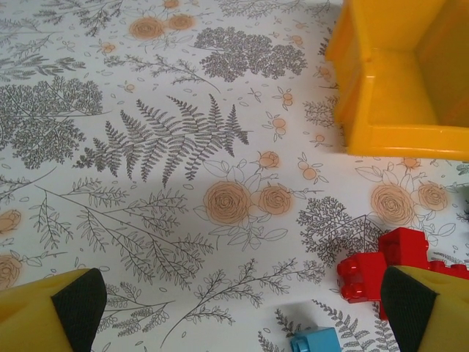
Prompt: If I want the fingers aimed exactly at the blue lego at pixel (319, 340), how do I shift them without going forward? Roughly is fine. Don't use digits.
Response: Five centimetres to the right, then nine centimetres down

Prompt: The orange-yellow plastic bin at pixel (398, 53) within 20 centimetres of the fingers' ends? Answer yes or no.
Response: No

Prompt: Which way is the red lego at pixel (404, 246) from the fingertips, left or right, and how far? Roughly is fine. Don't use digits.
Response: Twelve centimetres to the right

Prompt: gripper pushed 7 centimetres where it points... still short of the red lego at pixel (404, 246)? Answer yes or no.
Response: Yes

Prompt: Robot, how far forward along the gripper's axis is the blue lego at pixel (319, 340) from your fingertips? Roughly is fine. Don't use digits.
Response: Four centimetres

